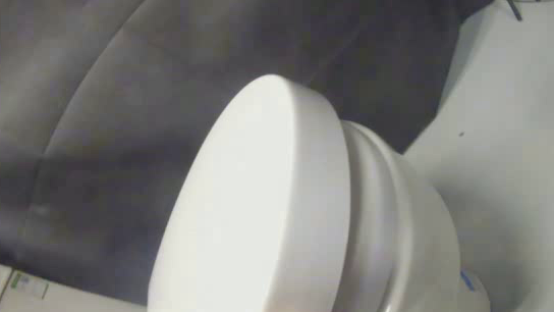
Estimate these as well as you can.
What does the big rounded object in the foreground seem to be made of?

It seems to be made of smooth plastic or a similar hard material.

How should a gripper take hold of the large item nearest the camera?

Grip it gently around its curved sides, as its smooth surface may be slippery.

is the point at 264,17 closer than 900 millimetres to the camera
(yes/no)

yes

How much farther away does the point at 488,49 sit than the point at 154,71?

154 millimetres

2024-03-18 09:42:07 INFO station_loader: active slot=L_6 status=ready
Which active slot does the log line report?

L_6

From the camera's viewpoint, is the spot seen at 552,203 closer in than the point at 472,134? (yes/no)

yes

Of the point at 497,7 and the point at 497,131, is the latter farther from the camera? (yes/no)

no

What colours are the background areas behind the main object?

Dark grey and pale grey

